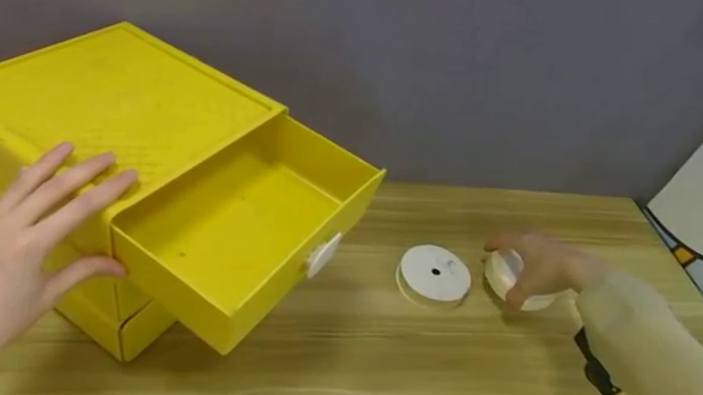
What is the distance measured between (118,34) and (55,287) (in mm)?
274

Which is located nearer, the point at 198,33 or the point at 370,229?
the point at 198,33

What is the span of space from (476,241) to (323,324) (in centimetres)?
23.6

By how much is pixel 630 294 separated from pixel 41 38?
572mm

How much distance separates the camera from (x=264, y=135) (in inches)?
20.83

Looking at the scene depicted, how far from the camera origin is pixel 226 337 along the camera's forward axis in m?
0.366

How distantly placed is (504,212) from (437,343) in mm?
250

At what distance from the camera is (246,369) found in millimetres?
538

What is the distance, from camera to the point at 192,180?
471 millimetres

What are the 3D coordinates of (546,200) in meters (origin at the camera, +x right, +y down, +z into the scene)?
(0.275, 0.003, 0.804)

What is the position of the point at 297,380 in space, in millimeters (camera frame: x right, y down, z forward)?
(-49, 181, 544)

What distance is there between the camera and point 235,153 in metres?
0.507

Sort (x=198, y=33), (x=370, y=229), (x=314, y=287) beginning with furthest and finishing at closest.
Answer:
(x=370, y=229)
(x=314, y=287)
(x=198, y=33)

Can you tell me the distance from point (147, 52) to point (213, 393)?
337 millimetres

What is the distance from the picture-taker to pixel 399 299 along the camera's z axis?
622mm

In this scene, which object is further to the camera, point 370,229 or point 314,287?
point 370,229

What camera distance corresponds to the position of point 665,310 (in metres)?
0.438

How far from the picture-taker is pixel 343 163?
475mm

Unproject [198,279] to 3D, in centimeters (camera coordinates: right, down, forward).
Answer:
(-11.1, 6.4, 42.0)

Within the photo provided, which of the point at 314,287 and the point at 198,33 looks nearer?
the point at 198,33

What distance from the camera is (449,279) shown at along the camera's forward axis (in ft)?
2.102

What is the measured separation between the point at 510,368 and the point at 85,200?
44.2cm

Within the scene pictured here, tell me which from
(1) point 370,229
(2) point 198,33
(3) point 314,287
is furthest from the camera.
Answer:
(1) point 370,229
